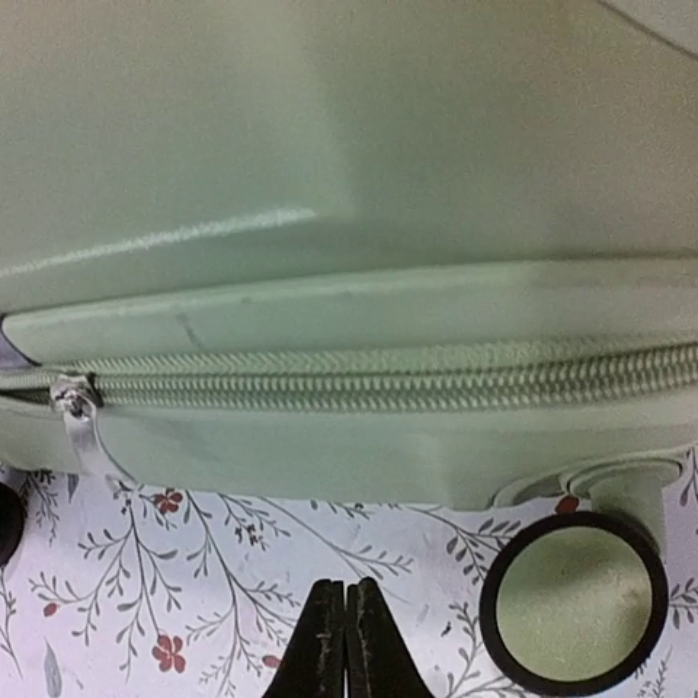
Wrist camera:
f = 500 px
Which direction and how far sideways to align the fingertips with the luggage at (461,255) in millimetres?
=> Right 17mm.
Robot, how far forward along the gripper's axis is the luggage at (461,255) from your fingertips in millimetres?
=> 6mm.
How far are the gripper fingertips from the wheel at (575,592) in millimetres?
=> 68mm.
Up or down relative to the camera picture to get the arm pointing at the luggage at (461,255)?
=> Up.
